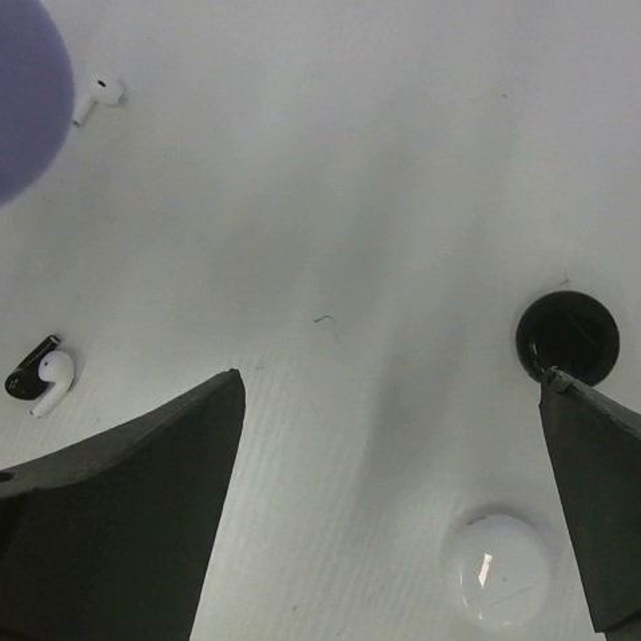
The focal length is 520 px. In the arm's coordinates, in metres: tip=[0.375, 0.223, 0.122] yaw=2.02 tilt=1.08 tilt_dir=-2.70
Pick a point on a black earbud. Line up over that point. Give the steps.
Black earbud: at (26, 386)
Spot straight below the gripper: (389, 398)
Error right in the picture ≈ -0.174 m
Error up in the picture ≈ 0.005 m
Picture right, in the arm's axes = (cos(yaw), sin(yaw)) = (cos(2.02), sin(2.02)) = (-0.434, 0.901)
Picture up, in the arm's axes = (-sin(yaw), cos(yaw)) = (-0.901, -0.434)
Move = error right · picture right + error up · picture up = -0.174 · (-0.434, 0.901) + 0.005 · (-0.901, -0.434) = (0.071, -0.159) m
Goal = tip + move = (0.375, 0.223) + (0.071, -0.159) = (0.446, 0.064) m
Distance to move = √(0.071² + (-0.159)²) = 0.174 m
Lined up before the move (within 0.02 m)? 0.174 ≥ 0.02, so no
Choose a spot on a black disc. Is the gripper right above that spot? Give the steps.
Black disc: at (565, 333)
Spot straight below the gripper: (389, 398)
Error right in the picture ≈ 0.082 m
Error up in the picture ≈ 0.030 m
Picture right, in the arm's axes = (cos(yaw), sin(yaw)) = (cos(2.02), sin(2.02)) = (-0.434, 0.901)
Picture up, in the arm's axes = (-sin(yaw), cos(yaw)) = (-0.901, -0.434)
Move = error right · picture right + error up · picture up = 0.082 · (-0.434, 0.901) + 0.030 · (-0.901, -0.434) = (-0.063, 0.061) m
Goal = tip + move = (0.375, 0.223) + (-0.063, 0.061) = (0.312, 0.284) m
Distance to move = √((-0.063)² + 0.061²) = 0.088 m
Lined up (within 0.02 m)? 0.088 ≥ 0.02, so no
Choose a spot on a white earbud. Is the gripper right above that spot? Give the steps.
White earbud: at (58, 366)
Spot straight below the gripper: (389, 398)
Error right in the picture ≈ -0.159 m
Error up in the picture ≈ 0.015 m
Picture right, in the arm's axes = (cos(yaw), sin(yaw)) = (cos(2.02), sin(2.02)) = (-0.434, 0.901)
Picture up, in the arm's axes = (-sin(yaw), cos(yaw)) = (-0.901, -0.434)
Move = error right · picture right + error up · picture up = -0.159 · (-0.434, 0.901) + 0.015 · (-0.901, -0.434) = (0.055, -0.150) m
Goal = tip + move = (0.375, 0.223) + (0.055, -0.150) = (0.430, 0.073) m
Distance to move = √(0.055² + (-0.150)²) = 0.160 m
Lined up (within 0.02 m)? 0.160 ≥ 0.02, so no
